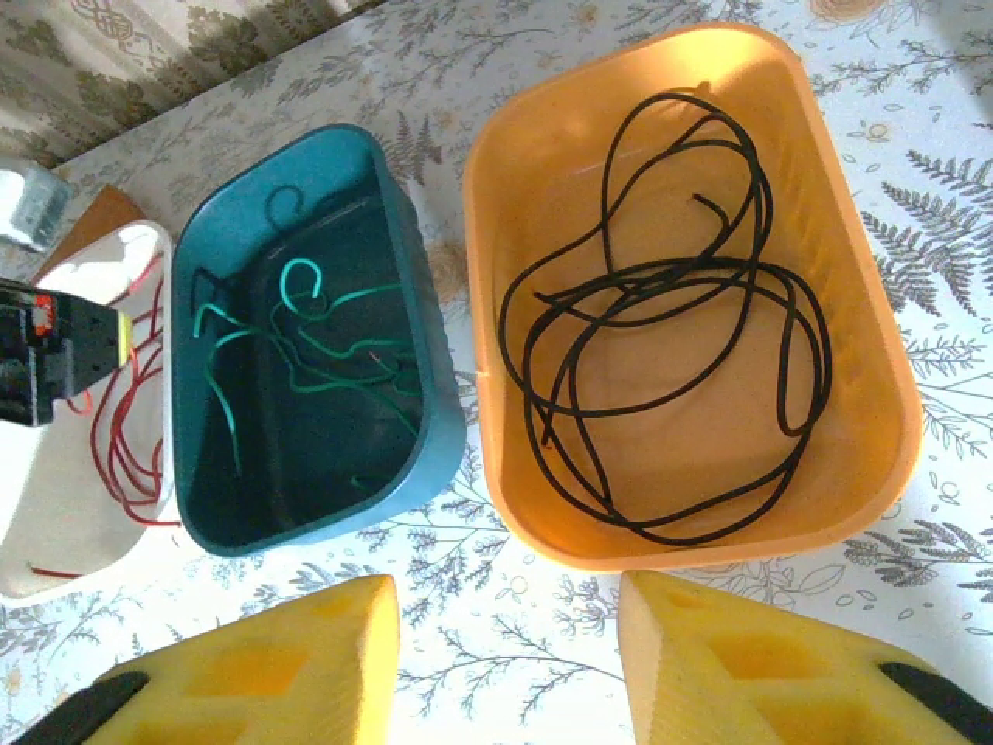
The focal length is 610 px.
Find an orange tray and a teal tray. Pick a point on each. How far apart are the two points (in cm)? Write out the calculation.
Orange tray: pixel (854, 388), depth ≈ 25.7 cm
Teal tray: pixel (450, 404), depth ≈ 31.2 cm
Gap in the image plane ≈ 17.7 cm
Depth gap = 31.2 − 25.7 = 5.5 cm
Straight-line distance = √(gap in the image plane² + depth gap²) = √(17.7² + 5.5²) = 18.5 cm
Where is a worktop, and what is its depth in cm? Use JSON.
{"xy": [962, 187], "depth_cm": 27.9}
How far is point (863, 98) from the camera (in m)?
0.311
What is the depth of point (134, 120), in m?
0.607
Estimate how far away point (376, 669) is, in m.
0.080
